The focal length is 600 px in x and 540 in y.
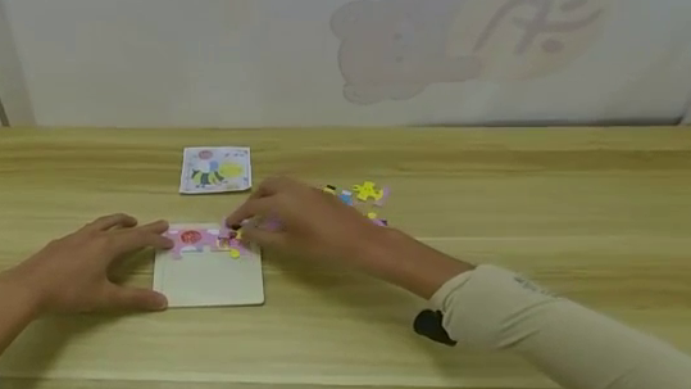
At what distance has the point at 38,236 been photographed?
0.614 meters

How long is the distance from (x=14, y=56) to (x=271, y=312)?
0.422 metres

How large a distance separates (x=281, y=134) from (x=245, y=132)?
0.151 feet

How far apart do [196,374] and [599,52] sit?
1.943ft

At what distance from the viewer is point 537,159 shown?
0.789 m

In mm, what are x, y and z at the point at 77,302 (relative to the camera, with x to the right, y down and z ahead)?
(-231, 106, 492)

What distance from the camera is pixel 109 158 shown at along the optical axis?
68.5 cm

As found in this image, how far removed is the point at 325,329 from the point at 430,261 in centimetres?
12.7

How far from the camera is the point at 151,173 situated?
691 millimetres

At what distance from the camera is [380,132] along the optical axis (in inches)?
30.67

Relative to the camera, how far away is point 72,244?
1.694 ft

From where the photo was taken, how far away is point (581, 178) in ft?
2.521

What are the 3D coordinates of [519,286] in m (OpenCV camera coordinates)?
(0.125, 0.074, 0.493)

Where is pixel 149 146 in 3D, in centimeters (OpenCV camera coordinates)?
(-24.2, -6.5, 70.9)

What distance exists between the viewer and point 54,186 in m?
0.653

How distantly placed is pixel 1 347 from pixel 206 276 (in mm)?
215

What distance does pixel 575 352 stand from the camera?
0.459 metres
